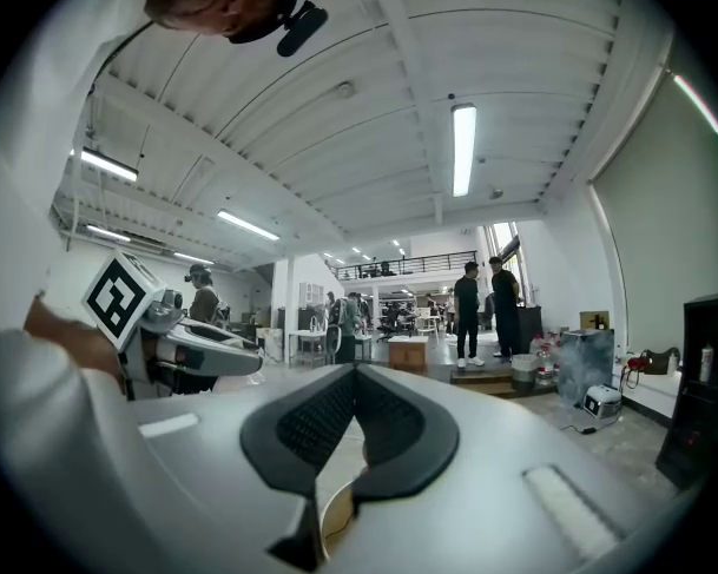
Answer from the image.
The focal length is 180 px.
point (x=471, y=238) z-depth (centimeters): 553
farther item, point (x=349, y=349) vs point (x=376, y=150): point (x=349, y=349)
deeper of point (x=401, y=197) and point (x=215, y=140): point (x=401, y=197)
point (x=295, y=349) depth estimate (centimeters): 389
